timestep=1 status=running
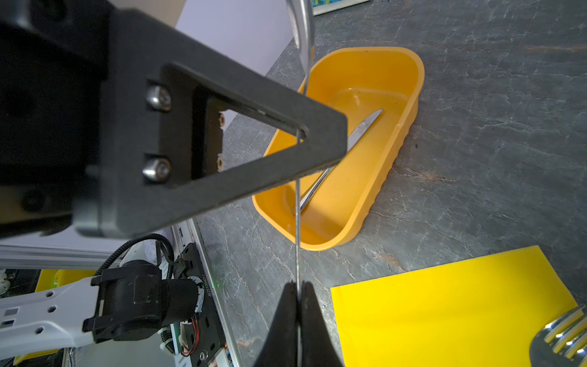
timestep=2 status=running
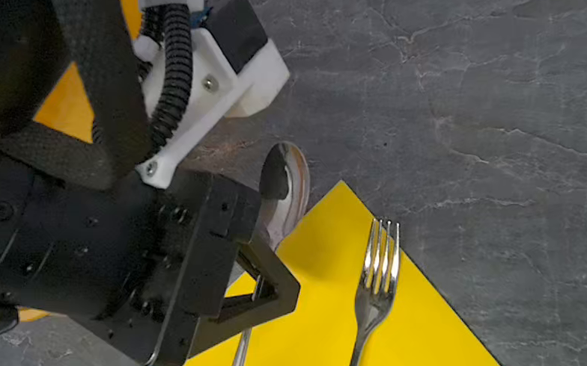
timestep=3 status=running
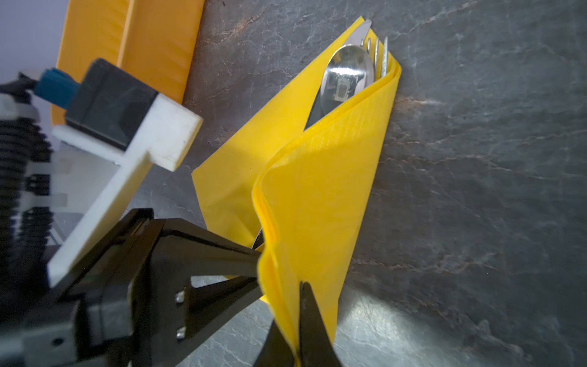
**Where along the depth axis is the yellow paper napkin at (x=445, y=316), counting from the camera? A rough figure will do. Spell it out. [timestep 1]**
Nineteen centimetres

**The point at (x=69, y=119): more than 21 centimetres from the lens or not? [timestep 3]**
Nope

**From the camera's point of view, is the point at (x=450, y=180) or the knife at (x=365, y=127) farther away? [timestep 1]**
The knife at (x=365, y=127)

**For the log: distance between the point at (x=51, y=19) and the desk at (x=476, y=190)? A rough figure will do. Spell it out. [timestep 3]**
Sixty-eight centimetres

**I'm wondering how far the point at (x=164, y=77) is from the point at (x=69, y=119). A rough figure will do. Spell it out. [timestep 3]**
Fourteen centimetres

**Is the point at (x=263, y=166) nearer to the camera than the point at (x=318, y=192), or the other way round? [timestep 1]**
The point at (x=263, y=166)

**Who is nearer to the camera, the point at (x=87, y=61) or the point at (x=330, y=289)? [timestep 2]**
The point at (x=87, y=61)

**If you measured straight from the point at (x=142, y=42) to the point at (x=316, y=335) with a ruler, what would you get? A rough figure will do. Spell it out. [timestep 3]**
Twenty-three centimetres

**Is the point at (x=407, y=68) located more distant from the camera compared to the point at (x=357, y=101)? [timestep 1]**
Nope

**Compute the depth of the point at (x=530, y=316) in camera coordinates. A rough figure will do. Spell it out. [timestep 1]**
Seventeen centimetres

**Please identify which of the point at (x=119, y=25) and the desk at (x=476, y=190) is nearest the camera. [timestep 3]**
The desk at (x=476, y=190)

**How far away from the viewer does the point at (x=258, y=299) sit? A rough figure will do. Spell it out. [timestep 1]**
Thirty-one centimetres

